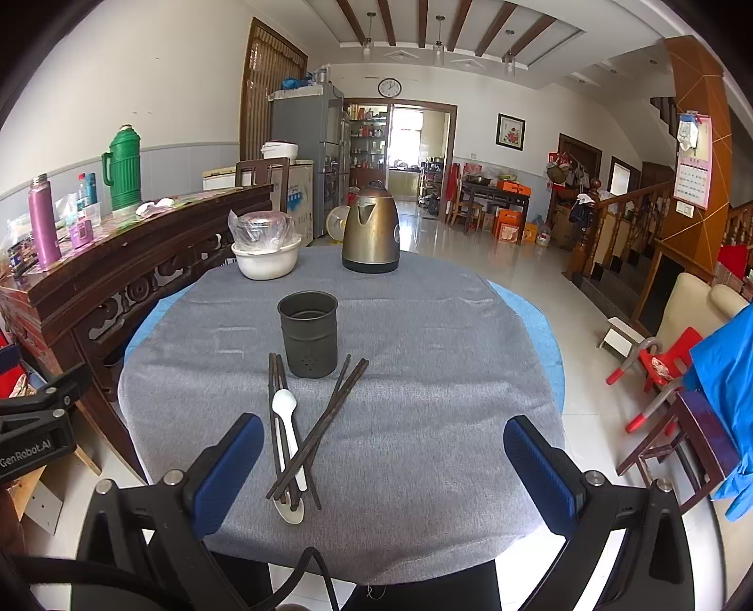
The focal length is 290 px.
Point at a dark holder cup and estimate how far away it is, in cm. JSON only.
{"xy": [309, 339], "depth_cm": 36.0}
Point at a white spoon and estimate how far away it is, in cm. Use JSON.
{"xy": [284, 404], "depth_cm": 33.1}
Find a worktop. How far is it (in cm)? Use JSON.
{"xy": [424, 339], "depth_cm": 50.0}
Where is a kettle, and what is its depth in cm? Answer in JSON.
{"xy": [371, 231], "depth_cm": 67.9}
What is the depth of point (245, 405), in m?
0.342
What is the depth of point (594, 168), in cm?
343.6
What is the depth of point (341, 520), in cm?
23.4
